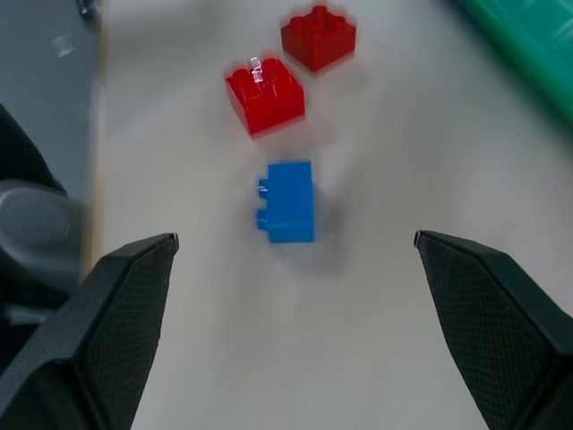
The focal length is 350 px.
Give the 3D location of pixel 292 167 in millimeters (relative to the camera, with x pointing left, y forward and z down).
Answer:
(-4, 149, -19)

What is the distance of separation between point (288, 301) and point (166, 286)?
0.193ft

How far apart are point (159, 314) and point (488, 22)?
20.7 centimetres

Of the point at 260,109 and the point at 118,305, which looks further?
the point at 260,109

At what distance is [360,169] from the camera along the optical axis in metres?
0.169

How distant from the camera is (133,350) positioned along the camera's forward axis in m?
0.070

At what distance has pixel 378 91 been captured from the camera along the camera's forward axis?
19.4cm

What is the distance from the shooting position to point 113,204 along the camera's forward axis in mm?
173

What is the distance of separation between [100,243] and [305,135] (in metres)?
0.113

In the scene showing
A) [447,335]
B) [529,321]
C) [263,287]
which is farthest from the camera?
[263,287]

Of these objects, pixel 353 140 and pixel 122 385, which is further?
pixel 353 140

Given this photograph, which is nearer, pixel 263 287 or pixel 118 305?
pixel 118 305

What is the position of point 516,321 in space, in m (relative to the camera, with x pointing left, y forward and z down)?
(-0.042, 0.063, 0.019)

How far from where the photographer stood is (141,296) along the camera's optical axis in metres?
0.075

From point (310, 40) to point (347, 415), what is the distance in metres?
0.179

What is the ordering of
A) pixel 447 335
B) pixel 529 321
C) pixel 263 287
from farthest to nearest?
pixel 263 287 > pixel 447 335 > pixel 529 321

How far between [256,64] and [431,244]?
134mm

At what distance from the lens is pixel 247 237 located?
6.17 inches

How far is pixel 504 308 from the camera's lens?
0.065 metres

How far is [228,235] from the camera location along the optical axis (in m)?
0.158

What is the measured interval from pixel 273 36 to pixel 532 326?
22.2cm

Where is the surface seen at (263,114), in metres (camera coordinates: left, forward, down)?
(0.009, 0.178, -0.050)

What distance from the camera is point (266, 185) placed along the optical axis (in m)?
0.149
